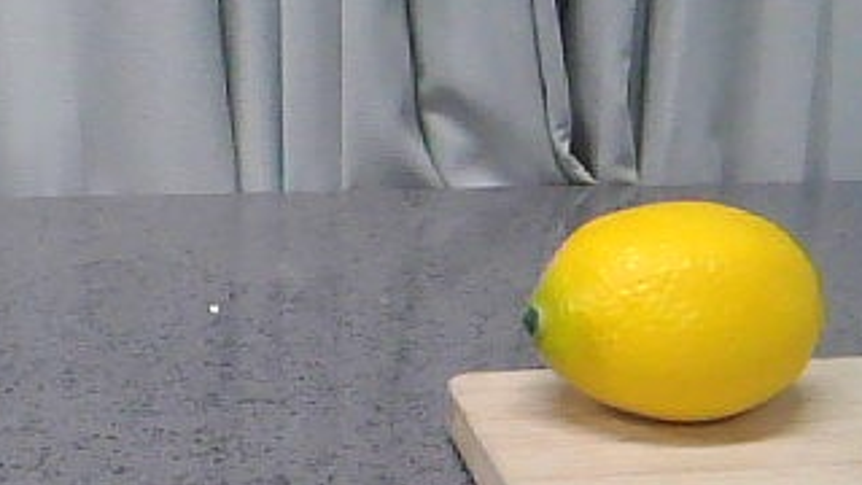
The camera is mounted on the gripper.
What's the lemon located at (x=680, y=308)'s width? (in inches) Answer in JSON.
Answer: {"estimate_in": 3.4}
